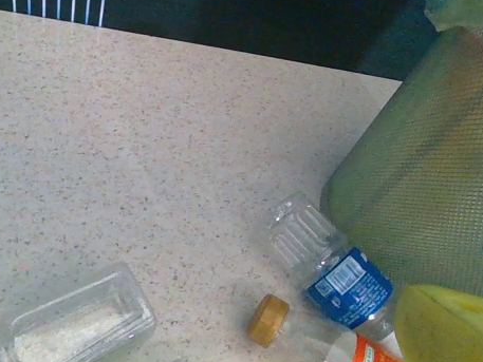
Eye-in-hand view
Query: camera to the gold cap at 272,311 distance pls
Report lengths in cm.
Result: 32.6 cm
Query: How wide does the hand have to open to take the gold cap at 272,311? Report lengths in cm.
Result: 2.1 cm
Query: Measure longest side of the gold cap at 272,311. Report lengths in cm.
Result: 3.7 cm
